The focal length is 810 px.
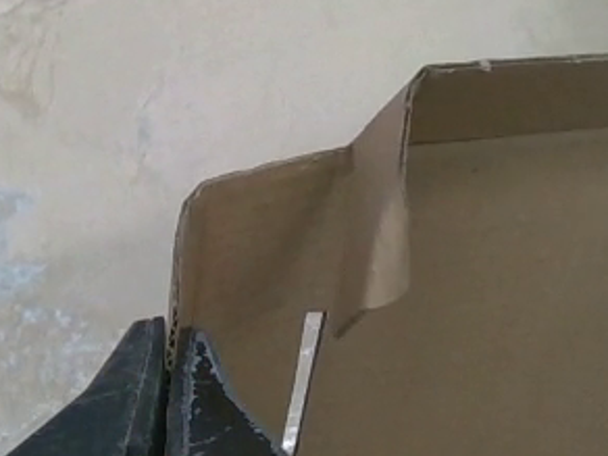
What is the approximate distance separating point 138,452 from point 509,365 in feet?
0.491

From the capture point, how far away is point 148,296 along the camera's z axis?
375 mm

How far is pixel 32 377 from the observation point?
0.353 meters

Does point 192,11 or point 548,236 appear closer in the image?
point 548,236

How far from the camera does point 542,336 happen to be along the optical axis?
0.218 meters

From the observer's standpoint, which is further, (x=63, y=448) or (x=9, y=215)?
(x=9, y=215)

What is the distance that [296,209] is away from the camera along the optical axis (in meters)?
0.160

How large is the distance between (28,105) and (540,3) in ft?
0.952

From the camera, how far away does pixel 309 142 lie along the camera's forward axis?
0.418 m

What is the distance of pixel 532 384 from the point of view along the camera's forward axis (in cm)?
22.6

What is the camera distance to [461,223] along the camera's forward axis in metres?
0.188

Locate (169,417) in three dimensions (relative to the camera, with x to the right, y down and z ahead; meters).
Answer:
(-0.017, 0.023, 0.099)

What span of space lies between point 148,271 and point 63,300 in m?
0.042

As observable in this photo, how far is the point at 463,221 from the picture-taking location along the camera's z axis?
18.8 centimetres

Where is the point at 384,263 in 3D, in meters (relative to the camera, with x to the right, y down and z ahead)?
(0.013, 0.006, 0.139)

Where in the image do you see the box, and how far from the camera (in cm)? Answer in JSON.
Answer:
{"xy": [579, 288], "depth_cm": 21.4}

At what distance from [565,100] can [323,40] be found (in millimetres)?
286

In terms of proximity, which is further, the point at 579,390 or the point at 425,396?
the point at 579,390
